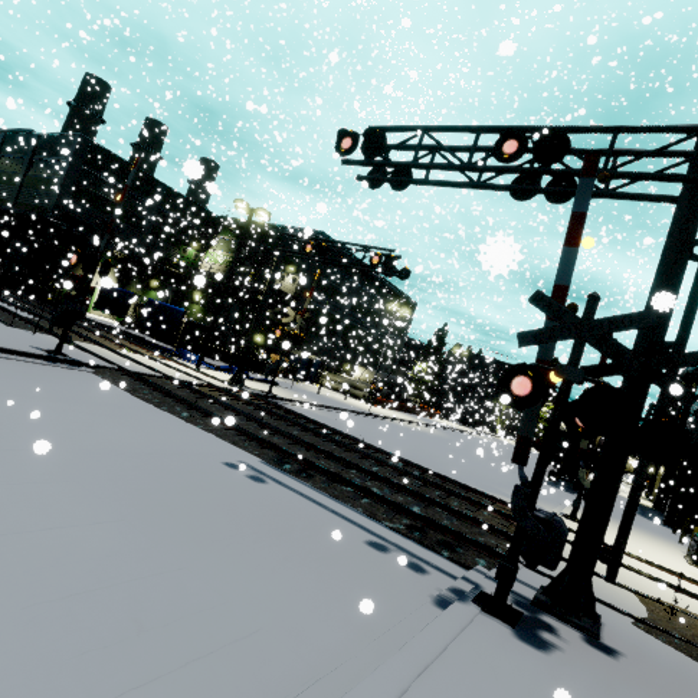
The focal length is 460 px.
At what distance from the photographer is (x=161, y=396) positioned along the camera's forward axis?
16.0 m

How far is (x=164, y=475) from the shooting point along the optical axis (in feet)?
29.5

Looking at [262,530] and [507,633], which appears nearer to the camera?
[507,633]

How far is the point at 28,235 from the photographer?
43329mm

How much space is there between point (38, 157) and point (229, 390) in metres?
38.6

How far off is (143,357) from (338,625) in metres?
21.2

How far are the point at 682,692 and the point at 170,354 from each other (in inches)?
1133

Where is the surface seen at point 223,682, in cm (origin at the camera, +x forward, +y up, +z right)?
(420, -303, -112)

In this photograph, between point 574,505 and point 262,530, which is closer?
point 262,530

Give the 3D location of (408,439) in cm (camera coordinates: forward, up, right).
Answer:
(2853, -567, 374)

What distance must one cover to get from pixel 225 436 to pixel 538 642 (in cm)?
970

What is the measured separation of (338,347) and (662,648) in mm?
47194

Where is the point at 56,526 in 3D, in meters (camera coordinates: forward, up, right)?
(5.99, -2.25, -3.70)

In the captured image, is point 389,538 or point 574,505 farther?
point 574,505

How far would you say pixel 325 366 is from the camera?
5254 cm

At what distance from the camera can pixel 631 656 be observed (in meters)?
6.79

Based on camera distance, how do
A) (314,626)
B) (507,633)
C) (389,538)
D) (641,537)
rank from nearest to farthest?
(314,626)
(507,633)
(389,538)
(641,537)

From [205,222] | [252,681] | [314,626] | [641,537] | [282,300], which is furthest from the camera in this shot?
[205,222]

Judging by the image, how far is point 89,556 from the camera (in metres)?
5.55

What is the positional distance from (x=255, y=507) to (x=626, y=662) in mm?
6478

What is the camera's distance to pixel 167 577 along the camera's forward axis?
559 centimetres

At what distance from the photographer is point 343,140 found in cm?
1153

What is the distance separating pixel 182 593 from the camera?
5364 mm
